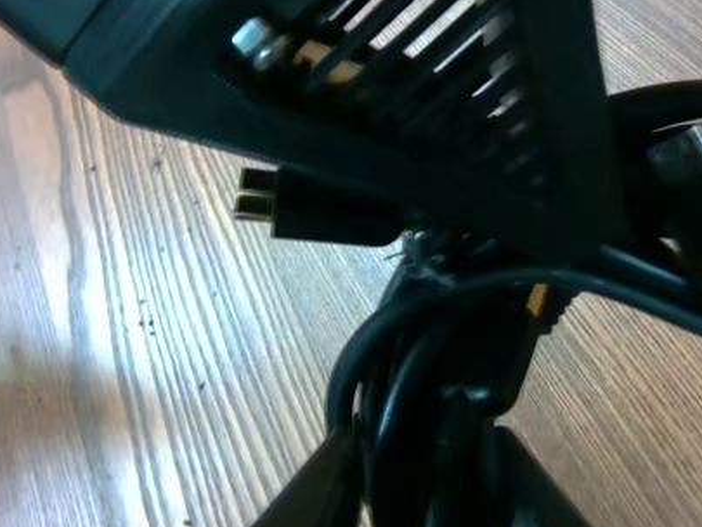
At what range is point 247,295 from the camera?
1.138 feet

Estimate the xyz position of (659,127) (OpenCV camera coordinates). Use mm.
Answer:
(51, -23, 87)

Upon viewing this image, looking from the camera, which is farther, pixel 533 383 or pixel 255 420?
pixel 255 420

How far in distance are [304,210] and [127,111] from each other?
3.2 cm

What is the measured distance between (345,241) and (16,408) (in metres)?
0.359

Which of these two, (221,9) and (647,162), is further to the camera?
(647,162)

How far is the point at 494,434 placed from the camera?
8.6 cm

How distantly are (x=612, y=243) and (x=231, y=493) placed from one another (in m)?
0.269

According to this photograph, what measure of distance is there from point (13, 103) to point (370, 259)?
14.21 inches

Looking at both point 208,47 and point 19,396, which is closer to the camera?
point 208,47

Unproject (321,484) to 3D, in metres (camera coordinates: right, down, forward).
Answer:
(-0.003, 0.028, 0.072)

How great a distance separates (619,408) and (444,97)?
8.88 inches

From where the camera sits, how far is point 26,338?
1.301 feet

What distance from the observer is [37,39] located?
6.5cm

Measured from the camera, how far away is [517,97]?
0.256ft

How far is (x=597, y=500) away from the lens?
9.51 inches

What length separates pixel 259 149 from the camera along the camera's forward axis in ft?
0.252

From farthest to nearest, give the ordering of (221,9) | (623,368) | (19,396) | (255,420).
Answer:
(19,396) > (255,420) > (623,368) > (221,9)

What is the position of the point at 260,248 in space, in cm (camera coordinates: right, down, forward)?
(-5.4, -0.9, 35.6)

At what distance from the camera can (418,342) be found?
10.0cm

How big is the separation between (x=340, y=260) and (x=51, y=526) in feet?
0.713

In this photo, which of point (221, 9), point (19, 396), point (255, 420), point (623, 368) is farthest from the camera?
point (19, 396)

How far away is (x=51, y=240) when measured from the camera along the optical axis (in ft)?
1.386
